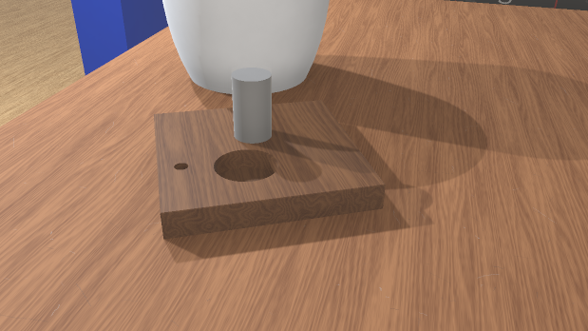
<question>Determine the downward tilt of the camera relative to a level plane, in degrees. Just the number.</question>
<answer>30</answer>
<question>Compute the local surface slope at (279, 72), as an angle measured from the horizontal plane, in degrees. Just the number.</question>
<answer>72</answer>
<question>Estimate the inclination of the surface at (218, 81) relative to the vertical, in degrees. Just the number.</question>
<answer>22</answer>
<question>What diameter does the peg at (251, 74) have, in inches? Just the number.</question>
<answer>1.3</answer>
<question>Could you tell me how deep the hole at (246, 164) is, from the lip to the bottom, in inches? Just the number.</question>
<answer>0.7</answer>
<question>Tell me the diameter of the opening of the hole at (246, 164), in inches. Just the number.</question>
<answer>2.0</answer>
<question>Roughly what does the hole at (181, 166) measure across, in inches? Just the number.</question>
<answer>0.4</answer>
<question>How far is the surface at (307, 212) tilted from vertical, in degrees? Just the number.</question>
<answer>0</answer>
